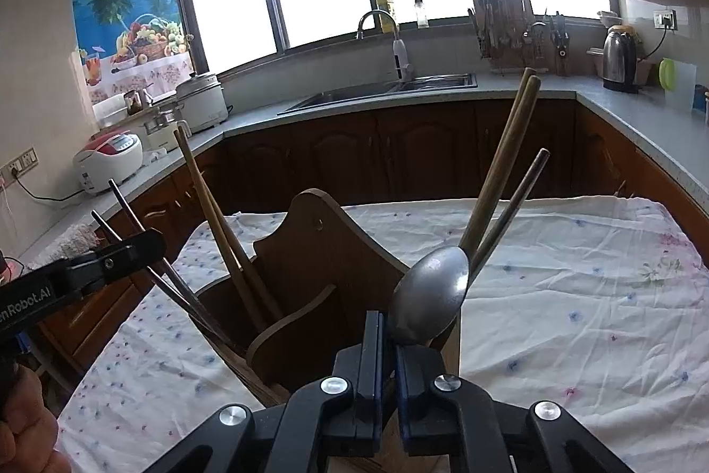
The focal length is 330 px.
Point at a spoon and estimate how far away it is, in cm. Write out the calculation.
Pixel: (428, 296)
Edges: (409, 344), (449, 246)
Span in the image = sqrt((449 - 409)^2 + (344 - 246)^2) = 106 px
True span: about 3.5 cm
Depth = focal length * true span / span in the image = 330 * 3.5 / 106 = 10.9 cm
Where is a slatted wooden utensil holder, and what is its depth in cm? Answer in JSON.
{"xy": [322, 267], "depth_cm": 17.5}
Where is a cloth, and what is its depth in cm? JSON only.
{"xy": [597, 310], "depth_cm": 26.7}
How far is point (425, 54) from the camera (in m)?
1.469
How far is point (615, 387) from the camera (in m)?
0.197
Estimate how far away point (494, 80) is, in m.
1.159
